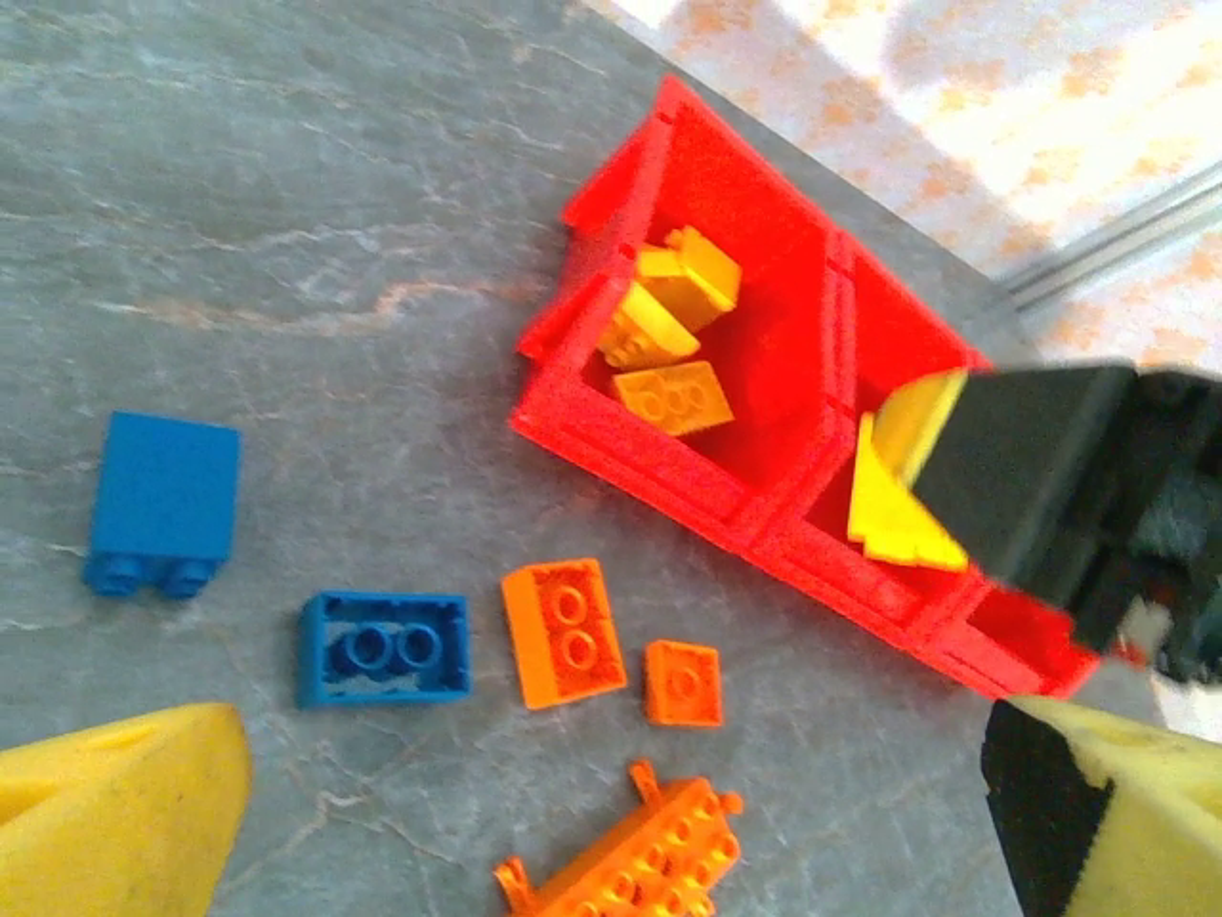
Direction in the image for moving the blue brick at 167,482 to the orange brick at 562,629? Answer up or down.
down
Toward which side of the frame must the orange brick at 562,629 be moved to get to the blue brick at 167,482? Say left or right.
left
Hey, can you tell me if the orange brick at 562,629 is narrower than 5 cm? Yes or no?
Yes
